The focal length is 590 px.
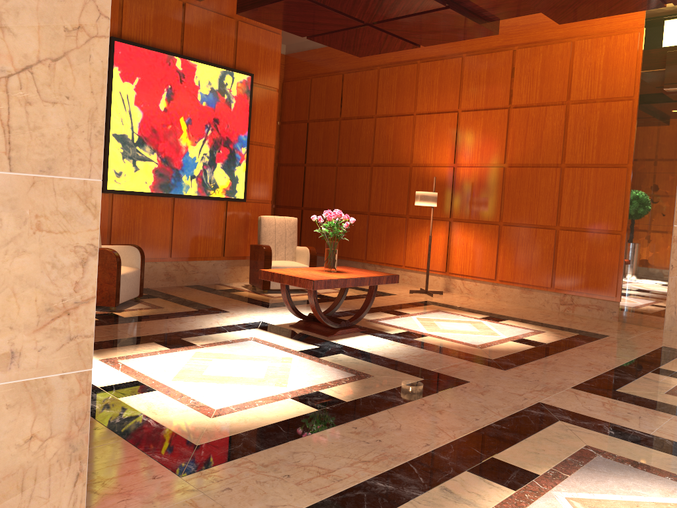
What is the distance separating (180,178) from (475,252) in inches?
164

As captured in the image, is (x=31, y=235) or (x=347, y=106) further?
(x=347, y=106)

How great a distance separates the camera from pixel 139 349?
4347mm

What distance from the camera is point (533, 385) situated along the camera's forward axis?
4100mm

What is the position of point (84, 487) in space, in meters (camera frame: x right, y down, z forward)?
(-0.81, 0.82, 1.87)

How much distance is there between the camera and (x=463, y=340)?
17.8 feet

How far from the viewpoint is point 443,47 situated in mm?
8813

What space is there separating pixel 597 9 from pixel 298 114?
6103 mm

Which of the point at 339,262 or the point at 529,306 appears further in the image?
the point at 339,262

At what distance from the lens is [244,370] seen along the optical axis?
157 inches

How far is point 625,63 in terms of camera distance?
7.00 meters

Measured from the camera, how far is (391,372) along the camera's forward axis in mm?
4207

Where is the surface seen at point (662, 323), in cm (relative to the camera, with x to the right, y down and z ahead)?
(372, 106, 672)

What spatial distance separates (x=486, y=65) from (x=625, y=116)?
6.81 feet

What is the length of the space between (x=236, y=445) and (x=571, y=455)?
1.66m

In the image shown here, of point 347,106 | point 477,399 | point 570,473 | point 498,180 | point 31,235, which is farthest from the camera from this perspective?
point 347,106

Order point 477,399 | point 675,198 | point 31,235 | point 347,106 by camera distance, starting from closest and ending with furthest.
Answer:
1. point 31,235
2. point 477,399
3. point 675,198
4. point 347,106

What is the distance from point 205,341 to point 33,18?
3419mm

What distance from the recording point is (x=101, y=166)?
183 centimetres

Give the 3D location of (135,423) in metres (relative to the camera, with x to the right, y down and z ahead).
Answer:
(-1.02, 0.97, 2.95)

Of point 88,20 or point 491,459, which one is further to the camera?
point 491,459

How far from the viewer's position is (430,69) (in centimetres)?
892

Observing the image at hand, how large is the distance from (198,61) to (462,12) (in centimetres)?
325
